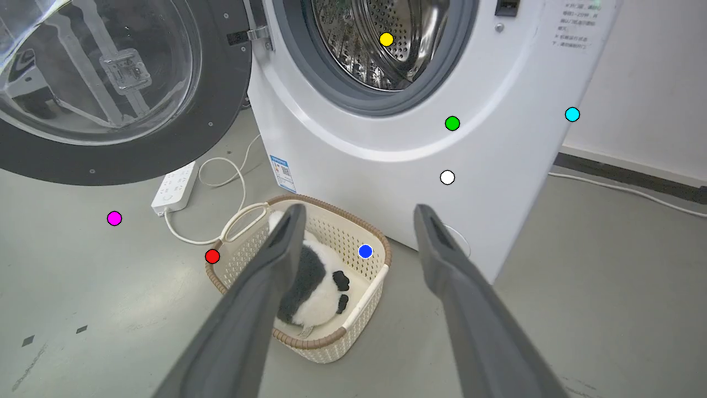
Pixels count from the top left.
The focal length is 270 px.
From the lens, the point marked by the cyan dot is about 28.8 centimetres away.
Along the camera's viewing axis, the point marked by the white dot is 43.3 centimetres out.
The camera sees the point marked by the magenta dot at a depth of 81.8 centimetres.
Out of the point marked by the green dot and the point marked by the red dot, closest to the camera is the point marked by the green dot.
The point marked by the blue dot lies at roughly 53.5 centimetres from the camera.
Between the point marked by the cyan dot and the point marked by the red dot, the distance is 55.7 centimetres.
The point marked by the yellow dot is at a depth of 74.4 centimetres.
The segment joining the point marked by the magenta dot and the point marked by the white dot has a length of 97.1 centimetres.
